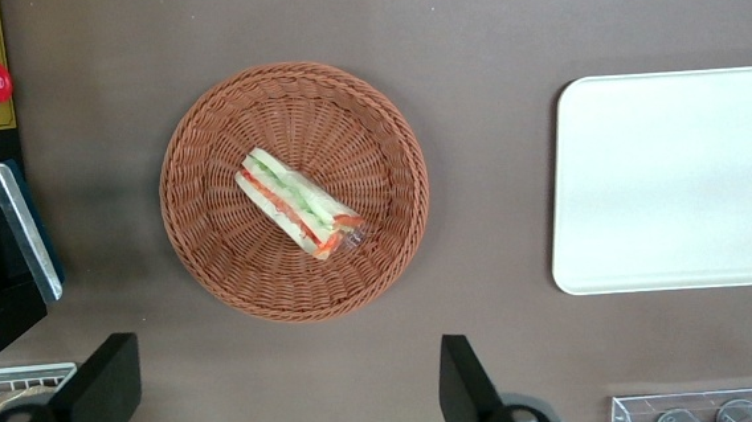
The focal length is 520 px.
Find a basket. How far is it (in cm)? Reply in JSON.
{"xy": [306, 111], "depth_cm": 57.9}
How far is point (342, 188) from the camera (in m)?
0.60
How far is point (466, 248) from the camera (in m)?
0.63
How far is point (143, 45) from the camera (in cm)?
57.9
